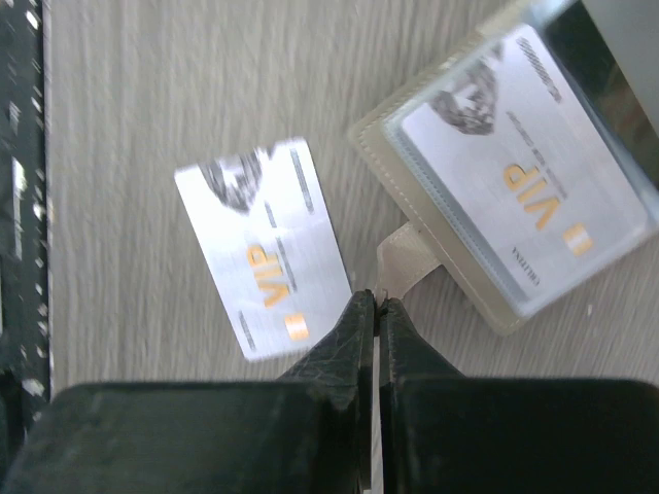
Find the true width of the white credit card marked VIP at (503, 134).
~5.4 cm.
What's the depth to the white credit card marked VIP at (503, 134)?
~15.7 cm.
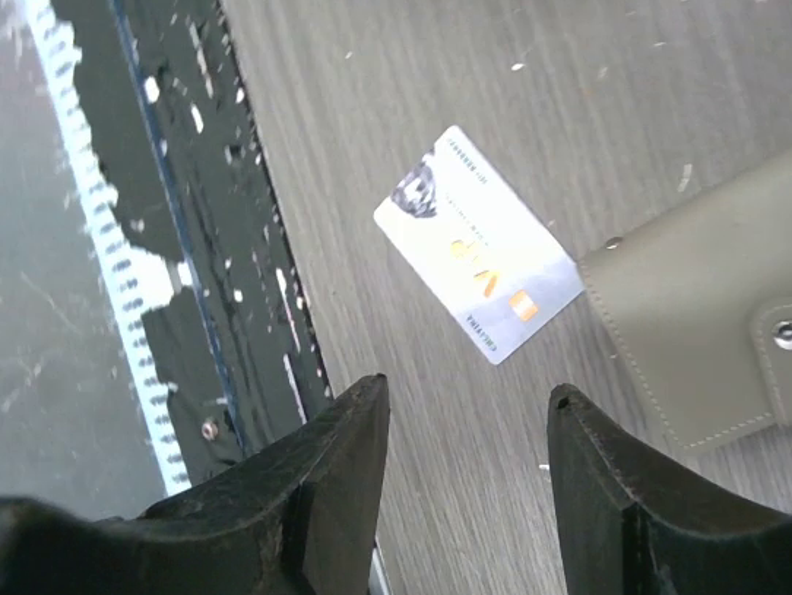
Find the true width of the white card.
~5.3 cm.
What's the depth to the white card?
~25.7 cm.
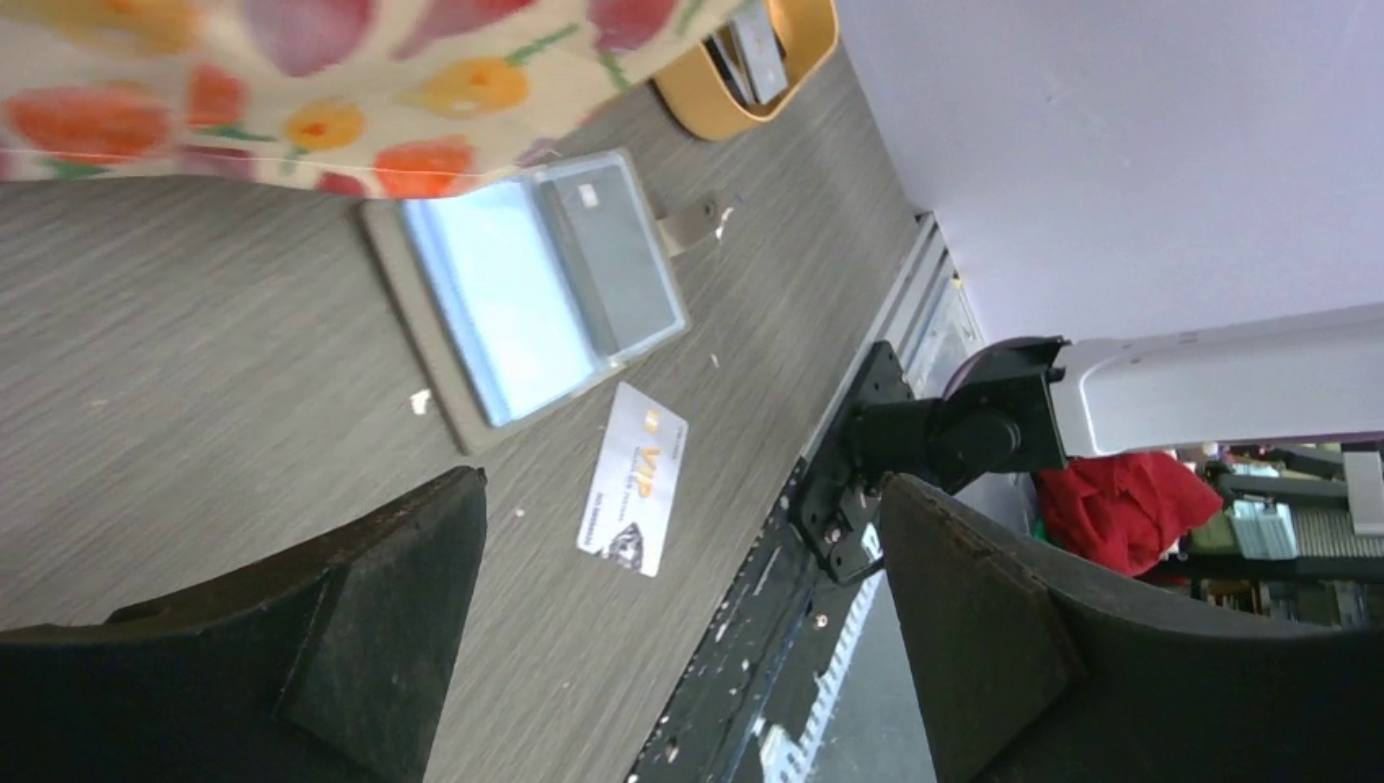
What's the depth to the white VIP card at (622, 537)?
~33.9 cm.
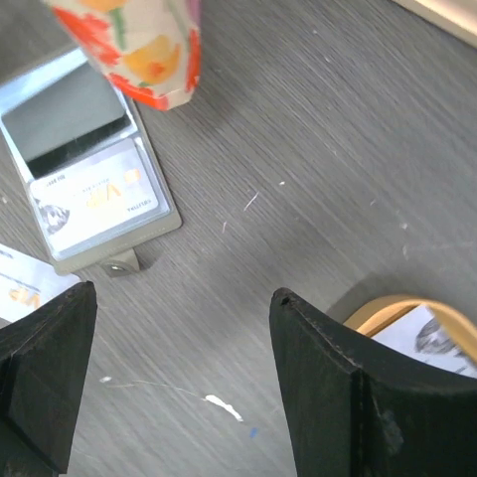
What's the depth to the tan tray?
~27.6 cm.
